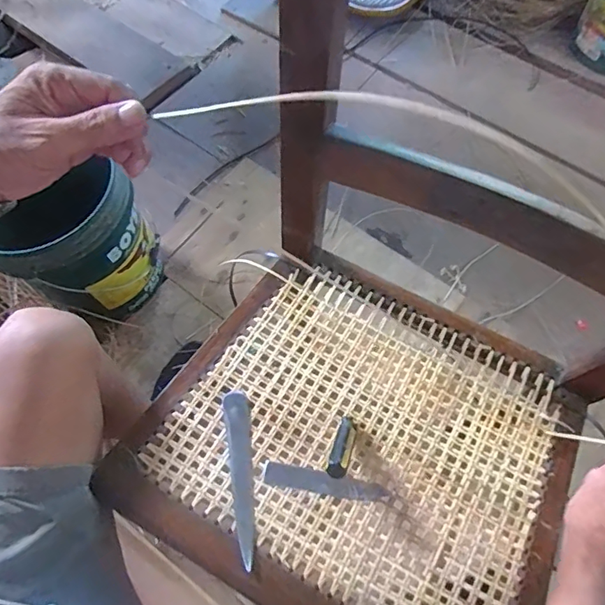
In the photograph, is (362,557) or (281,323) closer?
(362,557)

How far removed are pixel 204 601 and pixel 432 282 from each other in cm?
78.5

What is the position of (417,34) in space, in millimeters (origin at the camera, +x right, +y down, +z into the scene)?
(349, -814, 1458)

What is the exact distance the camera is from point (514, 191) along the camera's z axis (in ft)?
1.450

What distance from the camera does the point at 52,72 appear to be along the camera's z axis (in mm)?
308

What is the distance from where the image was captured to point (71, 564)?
19.25 inches

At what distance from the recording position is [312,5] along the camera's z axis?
1.209 feet

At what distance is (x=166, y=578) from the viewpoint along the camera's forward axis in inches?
28.06

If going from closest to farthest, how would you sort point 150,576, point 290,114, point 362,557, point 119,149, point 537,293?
point 119,149 → point 290,114 → point 362,557 → point 150,576 → point 537,293

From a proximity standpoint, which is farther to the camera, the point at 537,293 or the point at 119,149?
the point at 537,293

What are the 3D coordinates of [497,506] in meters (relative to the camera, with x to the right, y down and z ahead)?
(0.215, 0.224, 0.529)

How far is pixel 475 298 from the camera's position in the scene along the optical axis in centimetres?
111.4

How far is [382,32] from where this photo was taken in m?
1.458

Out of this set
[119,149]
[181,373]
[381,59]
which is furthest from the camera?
[381,59]

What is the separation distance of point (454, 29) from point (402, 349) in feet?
4.305

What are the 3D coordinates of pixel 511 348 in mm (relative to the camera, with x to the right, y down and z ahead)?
(263, 58, 606)

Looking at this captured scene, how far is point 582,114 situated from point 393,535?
51.29 inches

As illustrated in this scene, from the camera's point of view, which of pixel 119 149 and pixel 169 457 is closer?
pixel 119 149

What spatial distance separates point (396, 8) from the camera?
1489 millimetres

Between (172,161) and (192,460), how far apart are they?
95.0cm

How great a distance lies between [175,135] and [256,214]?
36.9cm

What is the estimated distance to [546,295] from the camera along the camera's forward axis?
3.674ft

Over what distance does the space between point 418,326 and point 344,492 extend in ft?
0.732
